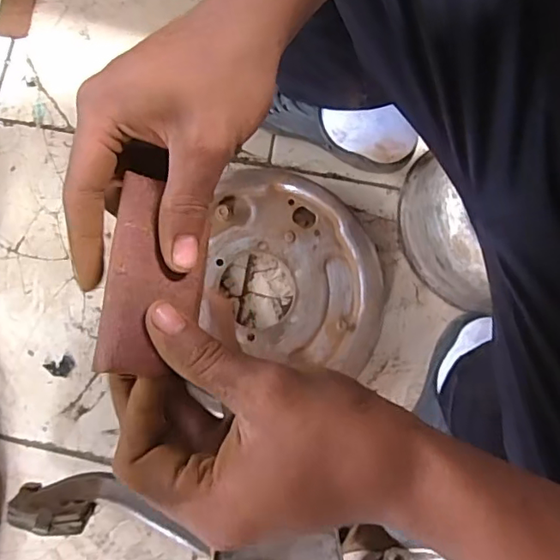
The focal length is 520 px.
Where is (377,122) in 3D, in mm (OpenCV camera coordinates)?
(108, -177, 580)

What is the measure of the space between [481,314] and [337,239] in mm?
190

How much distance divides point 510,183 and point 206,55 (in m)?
0.29

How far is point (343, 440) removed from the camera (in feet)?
0.72

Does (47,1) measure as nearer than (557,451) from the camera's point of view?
No

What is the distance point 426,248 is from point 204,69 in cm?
46.0

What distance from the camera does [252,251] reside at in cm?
66.9

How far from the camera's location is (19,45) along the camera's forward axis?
26.66 inches

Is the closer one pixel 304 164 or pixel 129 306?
pixel 129 306

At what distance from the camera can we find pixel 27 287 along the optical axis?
651 millimetres

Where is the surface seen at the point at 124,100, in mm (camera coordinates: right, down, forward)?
(-69, -80, 218)

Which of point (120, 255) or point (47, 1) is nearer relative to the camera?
point (120, 255)

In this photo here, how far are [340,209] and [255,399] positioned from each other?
1.528 ft

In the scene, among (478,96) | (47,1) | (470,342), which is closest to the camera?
(478,96)

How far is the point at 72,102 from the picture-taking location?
0.68 meters

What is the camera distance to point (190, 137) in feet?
0.73

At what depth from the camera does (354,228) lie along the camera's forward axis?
0.66 meters

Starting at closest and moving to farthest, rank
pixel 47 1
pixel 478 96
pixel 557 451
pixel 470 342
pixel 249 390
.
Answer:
pixel 249 390 < pixel 557 451 < pixel 478 96 < pixel 470 342 < pixel 47 1

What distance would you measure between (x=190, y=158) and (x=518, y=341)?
286 millimetres

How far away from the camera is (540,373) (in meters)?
0.39

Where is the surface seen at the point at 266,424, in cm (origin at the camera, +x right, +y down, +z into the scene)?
(-0.7, 5.6, 21.9)

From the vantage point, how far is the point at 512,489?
0.785 ft

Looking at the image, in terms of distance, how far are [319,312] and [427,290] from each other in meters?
0.14
